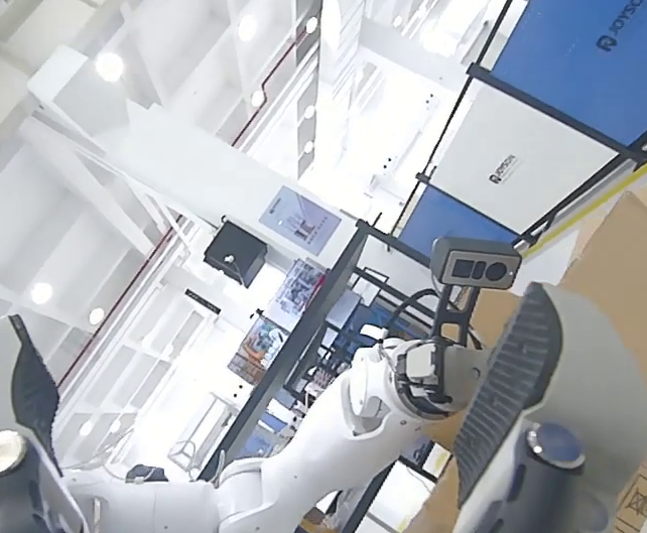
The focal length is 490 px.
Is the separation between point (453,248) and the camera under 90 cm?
Yes.
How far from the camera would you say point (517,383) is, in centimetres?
9.0 cm.
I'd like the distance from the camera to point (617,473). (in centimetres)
8.0 cm.
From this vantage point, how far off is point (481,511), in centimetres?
7.8 cm.
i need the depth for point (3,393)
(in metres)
0.089 m.
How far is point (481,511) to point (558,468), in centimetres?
1.4 cm.
